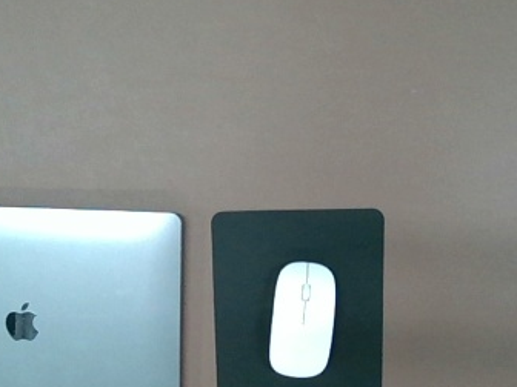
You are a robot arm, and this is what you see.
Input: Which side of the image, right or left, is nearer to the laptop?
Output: left
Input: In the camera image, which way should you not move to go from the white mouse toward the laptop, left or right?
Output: right
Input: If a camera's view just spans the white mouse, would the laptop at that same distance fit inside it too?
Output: no
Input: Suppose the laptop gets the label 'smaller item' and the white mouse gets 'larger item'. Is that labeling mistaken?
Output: yes
